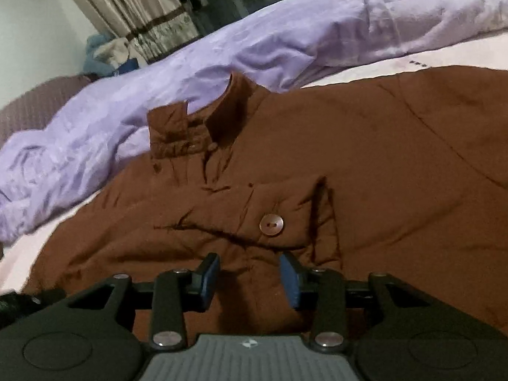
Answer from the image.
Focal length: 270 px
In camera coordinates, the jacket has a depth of 15cm.
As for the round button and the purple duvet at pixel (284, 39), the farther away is the purple duvet.
